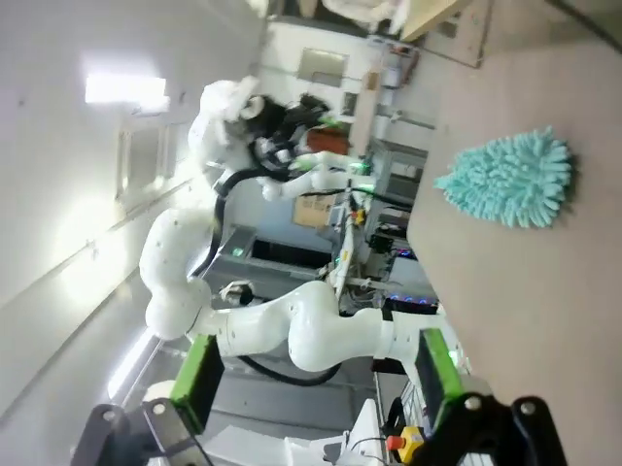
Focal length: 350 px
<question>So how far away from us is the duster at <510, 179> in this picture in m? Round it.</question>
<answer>0.3</answer>
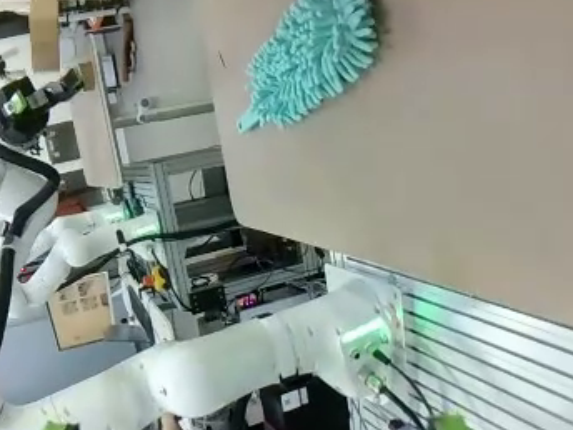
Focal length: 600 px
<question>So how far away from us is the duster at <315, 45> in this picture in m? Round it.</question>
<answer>0.6</answer>
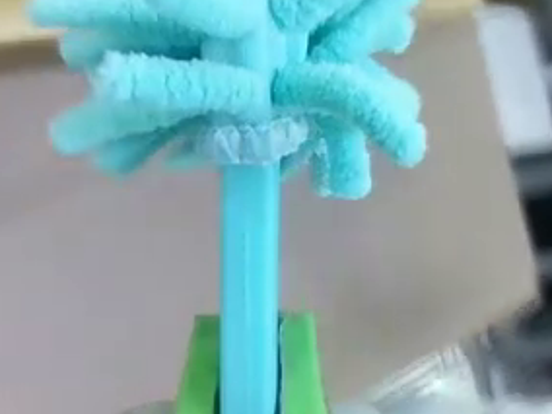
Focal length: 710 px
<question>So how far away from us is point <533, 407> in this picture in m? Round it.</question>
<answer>0.9</answer>
